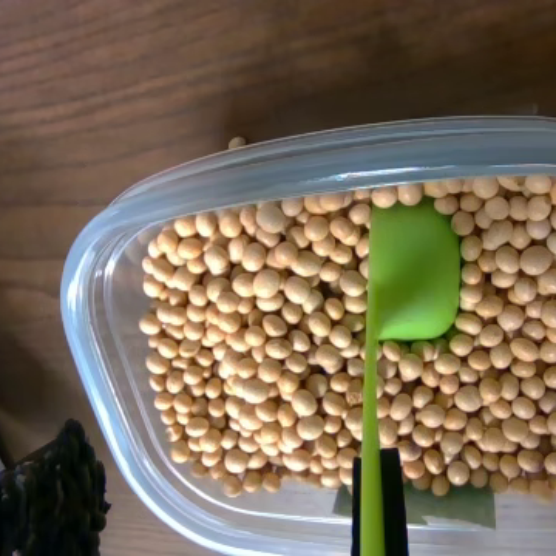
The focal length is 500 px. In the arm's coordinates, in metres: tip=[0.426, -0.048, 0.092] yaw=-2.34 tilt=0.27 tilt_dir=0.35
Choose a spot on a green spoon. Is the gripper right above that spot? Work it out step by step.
Green spoon: at (413, 303)
Where the gripper would land: (375, 345)
Error right in the image ≈ 0.011 m
Error up in the image ≈ 0.015 m
Image right, in the arm's axes = (cos(yaw), sin(yaw)) = (cos(-2.34), sin(-2.34)) = (-0.696, -0.718)
Image up, in the arm's axes = (-sin(yaw), cos(yaw)) = (0.718, -0.696)
Move = error right × image right + error up × image up = 0.011 × (-0.696, -0.718) + 0.015 × (0.718, -0.696) = (0.003, -0.018) m
Goal = tip + move = (0.426, -0.048) + (0.003, -0.018) = (0.429, -0.066) m
Distance to move = √(0.003² + (-0.018)²) = 0.018 m
Lined up (within 0.02 m)? 0.018 < 0.02, so yes
